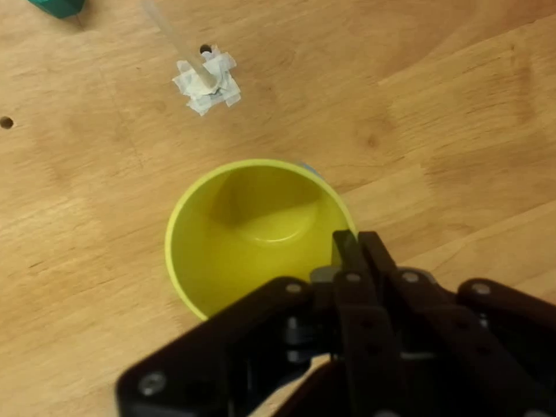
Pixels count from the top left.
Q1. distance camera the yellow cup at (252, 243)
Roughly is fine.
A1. 25 centimetres

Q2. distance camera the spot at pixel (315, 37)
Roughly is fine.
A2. 34 centimetres

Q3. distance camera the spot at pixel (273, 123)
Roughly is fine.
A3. 34 centimetres

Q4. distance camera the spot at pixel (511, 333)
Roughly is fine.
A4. 11 centimetres

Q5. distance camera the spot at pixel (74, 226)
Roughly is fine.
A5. 34 centimetres

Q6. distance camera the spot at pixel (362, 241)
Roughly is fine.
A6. 16 centimetres

